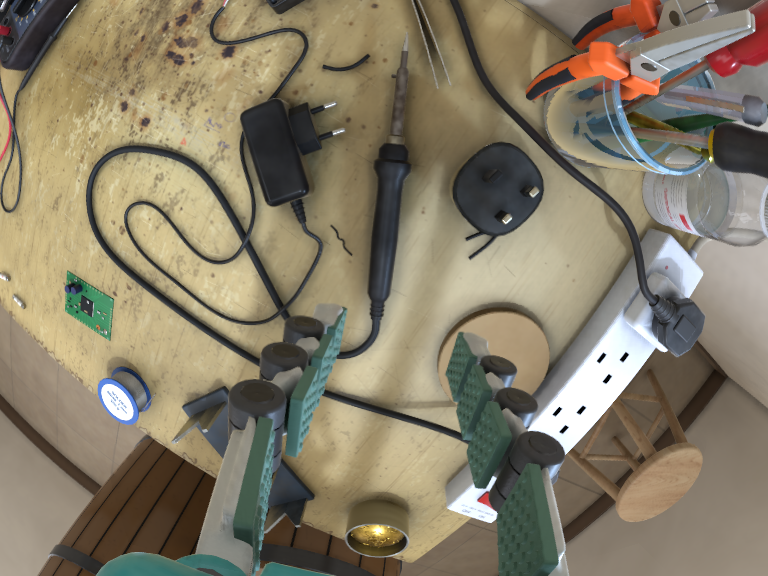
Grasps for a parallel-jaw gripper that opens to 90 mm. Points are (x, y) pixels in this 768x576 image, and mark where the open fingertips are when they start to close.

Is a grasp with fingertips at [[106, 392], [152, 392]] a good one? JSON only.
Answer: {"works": true}

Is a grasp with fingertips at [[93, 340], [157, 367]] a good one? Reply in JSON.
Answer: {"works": false, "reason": "misses"}

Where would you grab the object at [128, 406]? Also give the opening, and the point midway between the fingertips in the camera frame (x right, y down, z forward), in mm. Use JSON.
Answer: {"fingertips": [[105, 363], [151, 419]], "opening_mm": 74, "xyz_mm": [-259, 106, 311]}

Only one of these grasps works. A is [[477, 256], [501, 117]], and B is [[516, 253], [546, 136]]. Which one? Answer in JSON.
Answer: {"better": "A", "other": "slips"}

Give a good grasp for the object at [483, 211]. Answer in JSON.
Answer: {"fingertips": [[485, 250], [504, 125]]}

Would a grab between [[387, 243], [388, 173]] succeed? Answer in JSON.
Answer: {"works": false, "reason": "too_narrow"}

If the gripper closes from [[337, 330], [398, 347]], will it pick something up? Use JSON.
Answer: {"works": false, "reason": "slips"}

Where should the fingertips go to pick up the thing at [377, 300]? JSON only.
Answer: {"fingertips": [[358, 204], [417, 217]]}

